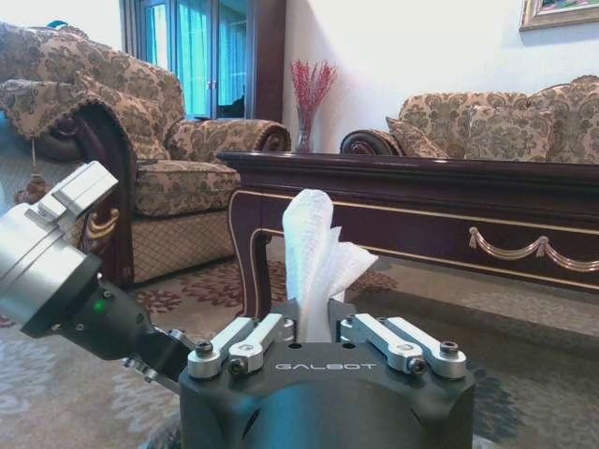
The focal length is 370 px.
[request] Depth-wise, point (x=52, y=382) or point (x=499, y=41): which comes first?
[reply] Point (x=52, y=382).
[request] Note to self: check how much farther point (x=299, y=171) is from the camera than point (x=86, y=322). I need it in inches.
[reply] About 23.6 inches.
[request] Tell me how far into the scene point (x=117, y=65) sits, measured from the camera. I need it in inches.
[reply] About 69.0 inches.
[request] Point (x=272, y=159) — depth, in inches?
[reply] About 34.9 inches.
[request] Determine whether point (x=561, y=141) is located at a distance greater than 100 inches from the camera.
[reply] No.
